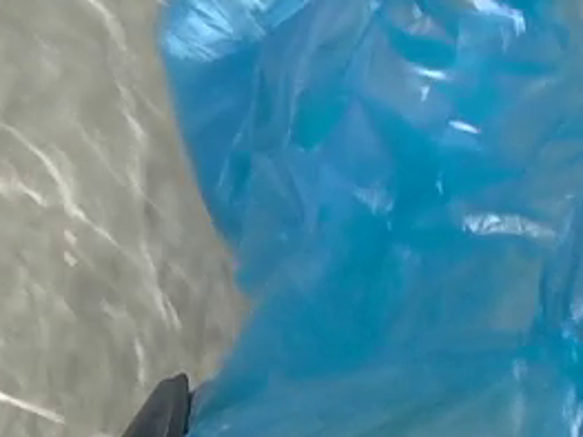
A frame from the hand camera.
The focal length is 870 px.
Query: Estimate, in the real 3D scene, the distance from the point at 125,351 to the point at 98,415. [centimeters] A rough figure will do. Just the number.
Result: 3
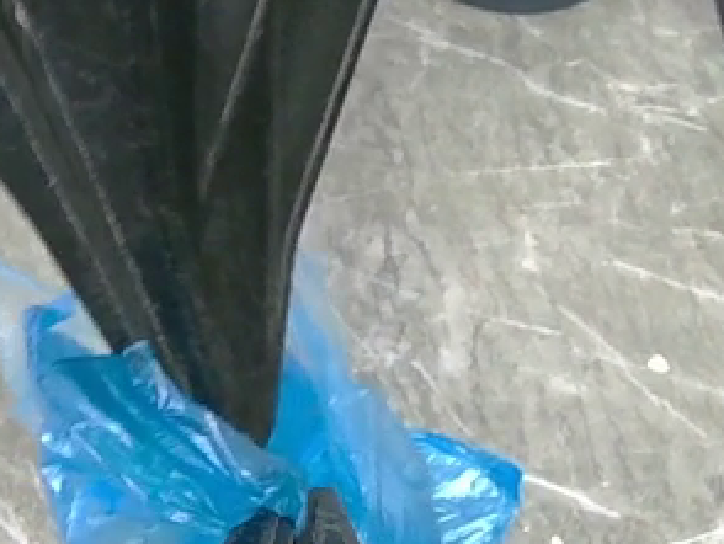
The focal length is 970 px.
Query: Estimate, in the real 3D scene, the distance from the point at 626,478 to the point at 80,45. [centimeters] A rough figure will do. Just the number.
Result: 39
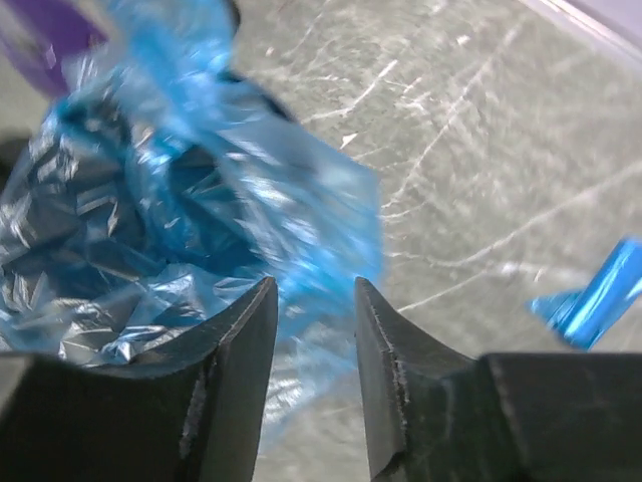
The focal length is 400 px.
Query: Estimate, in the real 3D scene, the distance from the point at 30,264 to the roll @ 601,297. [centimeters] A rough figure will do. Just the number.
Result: 46
